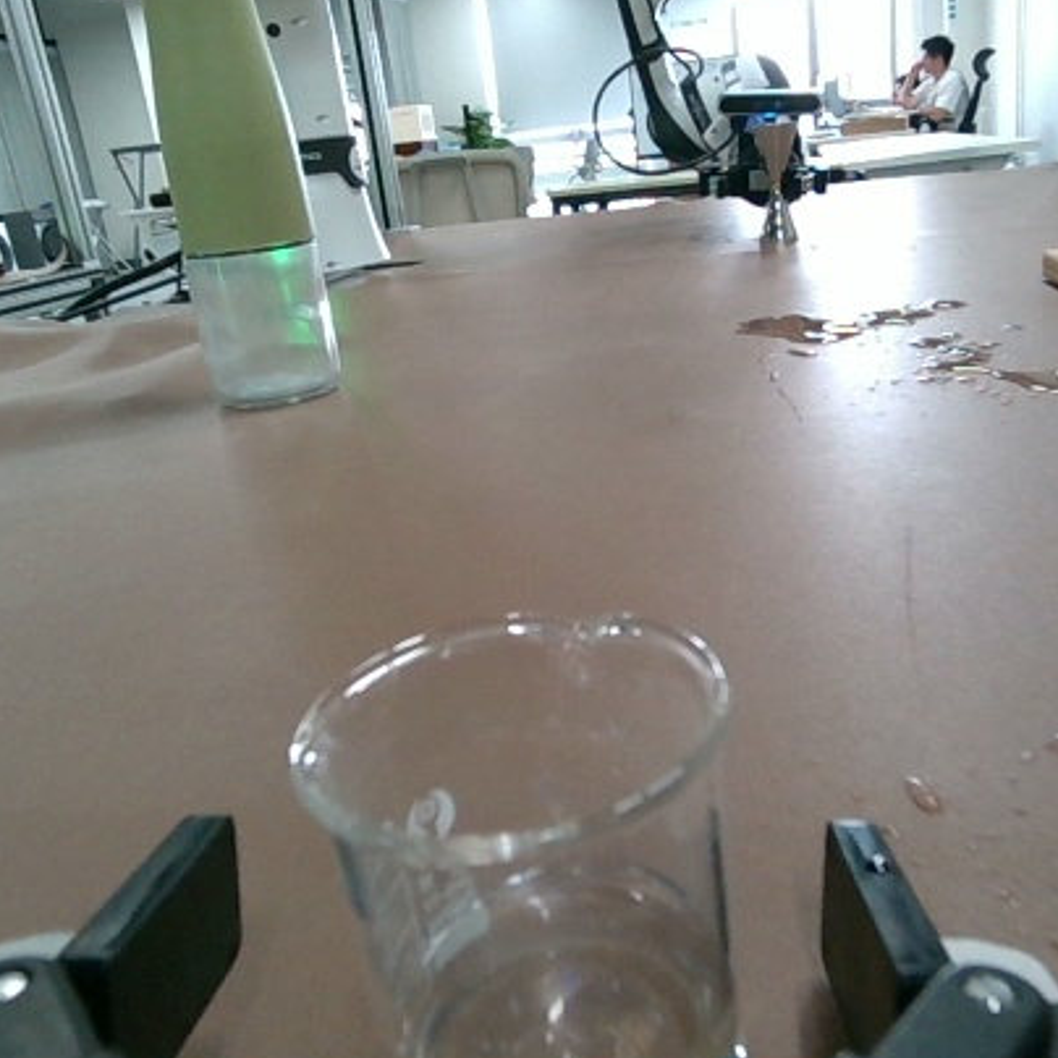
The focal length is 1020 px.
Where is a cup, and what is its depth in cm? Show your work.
Pixel: (525, 873)
Edge pixels: (342, 864), (722, 851)
Span in the image = sqrt((722 - 342)^2 + (864 - 851)^2) = 380 px
Actual span ≈ 6.5 cm
Depth = focal length * actual span / span in the image = 1020 * 6.5 / 380 = 17.4 cm
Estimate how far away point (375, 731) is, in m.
0.22
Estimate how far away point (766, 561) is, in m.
0.28
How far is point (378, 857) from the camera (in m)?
0.17
